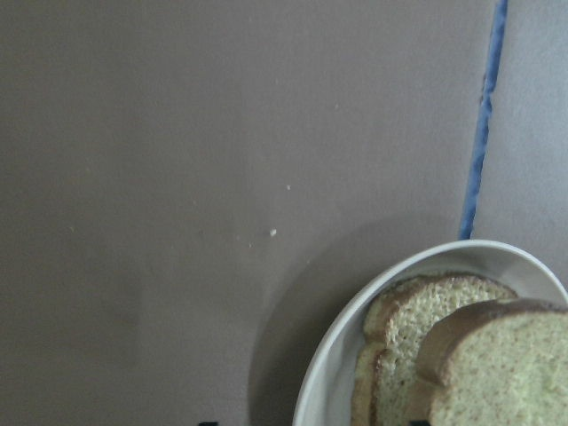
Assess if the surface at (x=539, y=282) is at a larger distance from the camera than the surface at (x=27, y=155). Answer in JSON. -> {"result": true}
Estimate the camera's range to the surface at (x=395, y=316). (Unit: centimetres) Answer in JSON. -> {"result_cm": 21}
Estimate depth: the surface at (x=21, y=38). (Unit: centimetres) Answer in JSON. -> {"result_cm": 16}
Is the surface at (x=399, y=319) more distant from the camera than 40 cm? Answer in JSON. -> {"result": false}
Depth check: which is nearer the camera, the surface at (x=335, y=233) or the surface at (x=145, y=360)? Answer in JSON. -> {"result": "surface at (x=145, y=360)"}
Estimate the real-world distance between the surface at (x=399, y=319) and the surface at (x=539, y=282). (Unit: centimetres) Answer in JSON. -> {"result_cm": 10}
